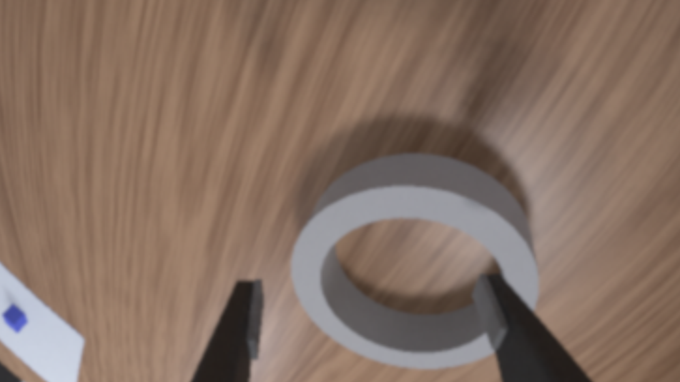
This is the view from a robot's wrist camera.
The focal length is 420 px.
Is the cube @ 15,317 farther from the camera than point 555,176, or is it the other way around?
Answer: The cube @ 15,317
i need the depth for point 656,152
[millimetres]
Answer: Approx. 129 millimetres
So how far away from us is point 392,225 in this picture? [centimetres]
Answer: Approx. 17.7 centimetres
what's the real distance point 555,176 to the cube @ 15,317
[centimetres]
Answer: Approx. 51.9 centimetres
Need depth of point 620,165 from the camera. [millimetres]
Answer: Approx. 136 millimetres
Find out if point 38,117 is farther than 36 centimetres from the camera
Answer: No
